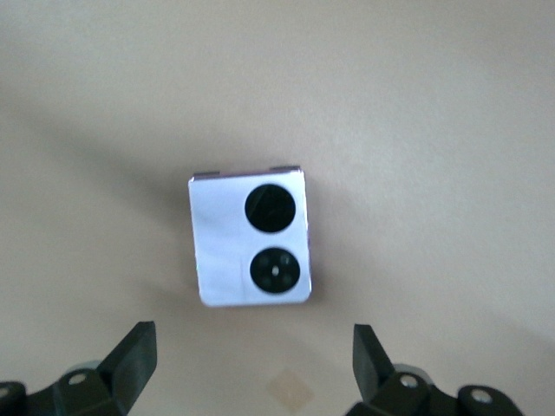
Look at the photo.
Operator: What's the distance from my viewpoint to the surface at (405, 380), in centimetres? Round it.
Robot: About 10 centimeters.
Operator: Compute the depth of the surface at (47, 319) in camera coordinates. Measure in centimetres. Round it.
Robot: About 25 centimeters.
Operator: What depth would a depth sensor at the camera report for the surface at (56, 364), in centimetres? Round it.
Robot: About 25 centimeters.
